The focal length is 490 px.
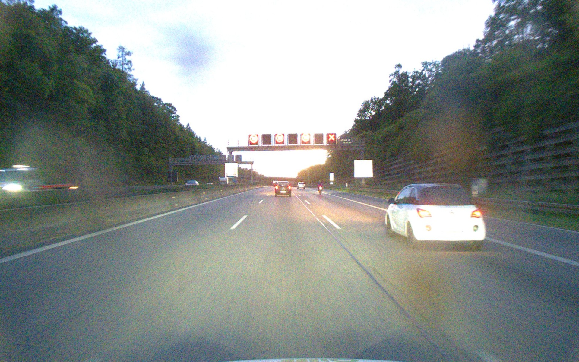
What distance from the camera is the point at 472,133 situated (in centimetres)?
3912

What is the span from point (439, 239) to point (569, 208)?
10343mm

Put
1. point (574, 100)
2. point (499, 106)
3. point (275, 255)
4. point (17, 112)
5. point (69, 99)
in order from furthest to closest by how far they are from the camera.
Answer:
1. point (69, 99)
2. point (17, 112)
3. point (499, 106)
4. point (574, 100)
5. point (275, 255)

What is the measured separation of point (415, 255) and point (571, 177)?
18248mm

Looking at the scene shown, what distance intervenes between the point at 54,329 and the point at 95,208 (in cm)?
1137

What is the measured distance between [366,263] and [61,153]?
232 feet

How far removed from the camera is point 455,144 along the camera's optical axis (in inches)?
1618

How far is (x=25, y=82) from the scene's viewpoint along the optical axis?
220 ft

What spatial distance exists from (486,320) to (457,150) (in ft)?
122

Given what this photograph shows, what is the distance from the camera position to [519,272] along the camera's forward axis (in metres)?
8.39

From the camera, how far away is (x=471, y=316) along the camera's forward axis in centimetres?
565

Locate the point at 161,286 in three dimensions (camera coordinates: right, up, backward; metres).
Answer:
(-1.96, -1.52, -7.19)

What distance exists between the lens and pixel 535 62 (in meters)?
32.5

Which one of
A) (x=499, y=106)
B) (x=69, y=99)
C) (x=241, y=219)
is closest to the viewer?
(x=241, y=219)

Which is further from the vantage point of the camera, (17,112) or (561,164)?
(17,112)

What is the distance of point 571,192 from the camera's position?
2195 cm

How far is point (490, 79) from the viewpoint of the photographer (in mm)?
36534

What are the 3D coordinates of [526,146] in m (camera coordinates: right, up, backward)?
(14.06, 1.81, -29.49)

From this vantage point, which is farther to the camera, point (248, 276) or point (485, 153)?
point (485, 153)

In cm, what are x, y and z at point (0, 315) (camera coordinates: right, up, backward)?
(-340, -151, -564)

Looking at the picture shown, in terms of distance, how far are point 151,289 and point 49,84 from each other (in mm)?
72032

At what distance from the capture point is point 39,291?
6802mm

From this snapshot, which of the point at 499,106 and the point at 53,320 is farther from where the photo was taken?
the point at 499,106
